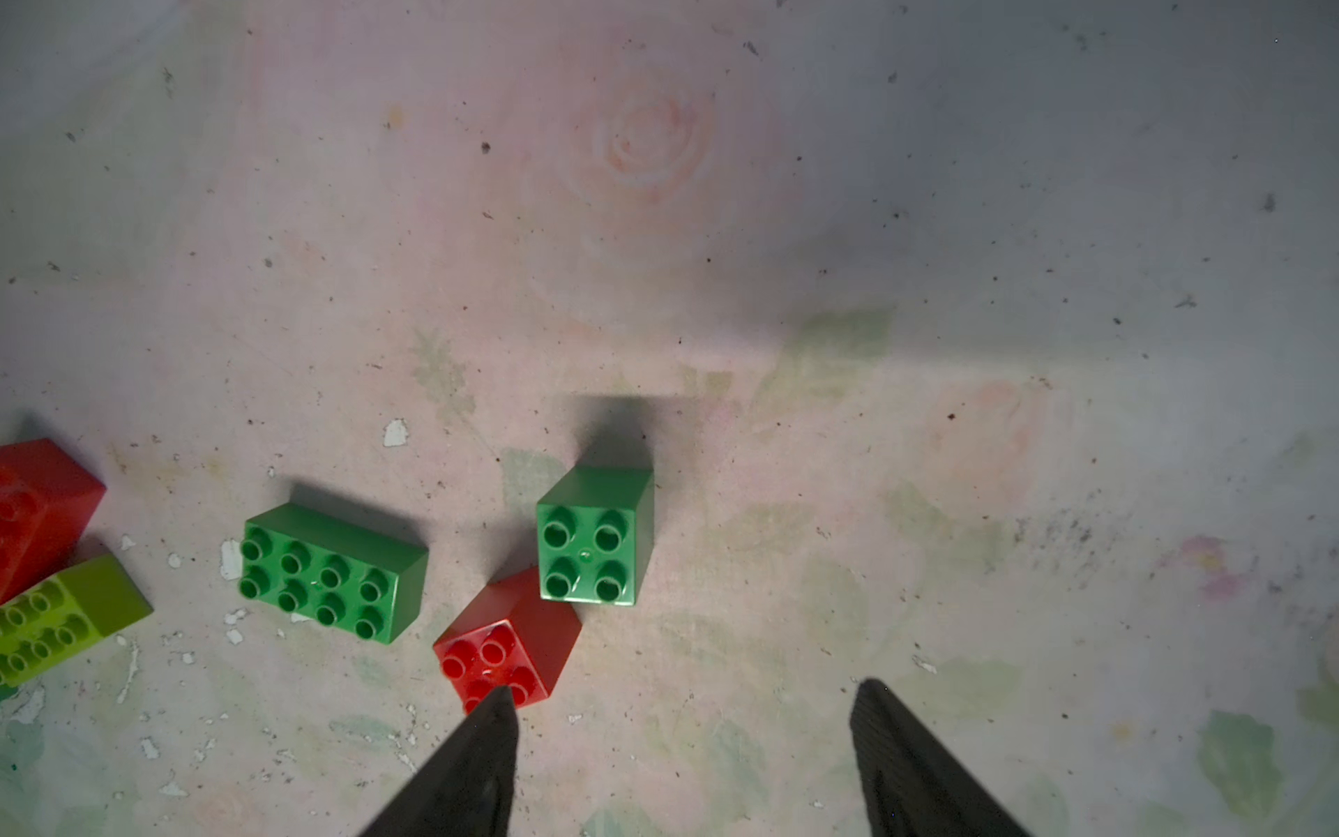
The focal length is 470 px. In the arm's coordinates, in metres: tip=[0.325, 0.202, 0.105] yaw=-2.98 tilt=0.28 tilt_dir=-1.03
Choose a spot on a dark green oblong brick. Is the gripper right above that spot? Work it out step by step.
Dark green oblong brick: pixel (333, 572)
Going straight down, the gripper lands at: (704, 519)
Gap right in the picture ≈ -0.146 m
Gap up in the picture ≈ -0.021 m
Picture right, in the arm's axes = (cos(yaw), sin(yaw)) = (cos(-2.98), sin(-2.98)) = (-0.987, -0.161)
Picture up, in the arm's axes = (-sin(yaw), cos(yaw)) = (0.161, -0.987)
Move = gap right * picture right + gap up * picture up = -0.146 * (-0.987, -0.161) + (-0.021) * (0.161, -0.987) = (0.141, 0.044) m
Target = tip + move = (0.325, 0.202) + (0.141, 0.044) = (0.466, 0.246) m
Length of the move = sqrt(0.141^2 + 0.044^2) = 0.148 m
Lined up (within 0.02 m)? 0.148 >= 0.02, so no
